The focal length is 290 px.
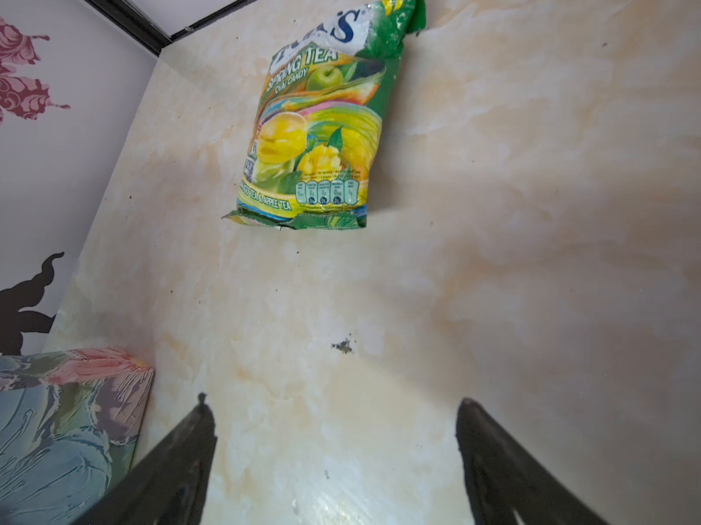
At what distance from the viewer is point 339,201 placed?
0.501ft

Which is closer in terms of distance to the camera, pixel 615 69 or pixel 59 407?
pixel 615 69

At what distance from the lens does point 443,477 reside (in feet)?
0.421

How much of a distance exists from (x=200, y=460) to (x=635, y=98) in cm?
19.9

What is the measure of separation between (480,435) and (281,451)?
131 millimetres

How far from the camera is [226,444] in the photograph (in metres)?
0.196

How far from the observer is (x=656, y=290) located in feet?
0.354

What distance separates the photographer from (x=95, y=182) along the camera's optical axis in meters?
0.507

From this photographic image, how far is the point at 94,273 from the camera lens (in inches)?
15.94

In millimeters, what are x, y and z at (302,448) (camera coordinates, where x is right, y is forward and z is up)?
(-27, 166, -96)

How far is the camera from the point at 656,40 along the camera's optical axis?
123 mm

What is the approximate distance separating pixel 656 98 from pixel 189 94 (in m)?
0.444

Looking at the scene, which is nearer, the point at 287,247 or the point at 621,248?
the point at 621,248

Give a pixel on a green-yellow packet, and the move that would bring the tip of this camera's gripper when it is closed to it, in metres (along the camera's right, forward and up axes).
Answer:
[320,136], offset (-0.011, 0.068, 0.114)

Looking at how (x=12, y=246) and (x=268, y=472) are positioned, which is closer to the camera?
(x=268, y=472)

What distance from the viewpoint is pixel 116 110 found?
50.5 centimetres

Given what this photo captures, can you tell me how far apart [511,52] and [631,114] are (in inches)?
2.50

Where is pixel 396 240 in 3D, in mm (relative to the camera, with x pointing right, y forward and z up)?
(25, 164, 12)
